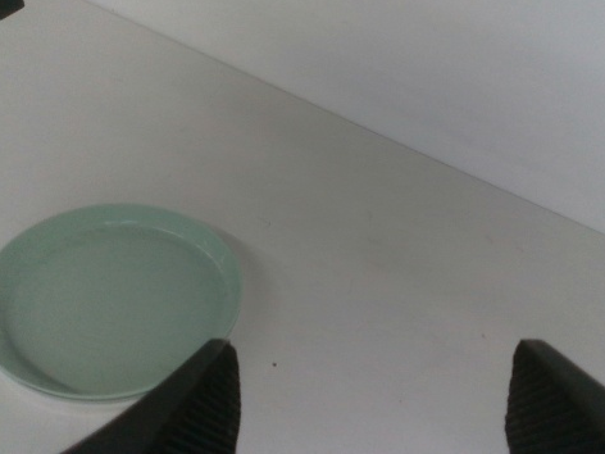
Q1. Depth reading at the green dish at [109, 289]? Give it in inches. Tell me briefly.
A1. Estimated at 18.3 inches.

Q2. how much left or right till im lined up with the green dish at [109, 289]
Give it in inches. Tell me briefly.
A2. 7.8 inches to the left or so.

